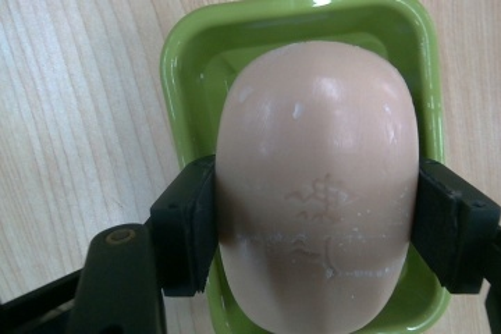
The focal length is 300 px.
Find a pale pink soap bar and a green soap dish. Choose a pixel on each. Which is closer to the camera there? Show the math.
Pale pink soap bar: pixel (316, 164), depth ≈ 7.3 cm
Green soap dish: pixel (230, 31), depth ≈ 10.5 cm
Comparison: 7.3 < 10.5
Closer: pale pink soap bar
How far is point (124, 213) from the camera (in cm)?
13.8
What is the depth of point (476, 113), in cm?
14.2
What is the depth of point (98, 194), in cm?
13.6
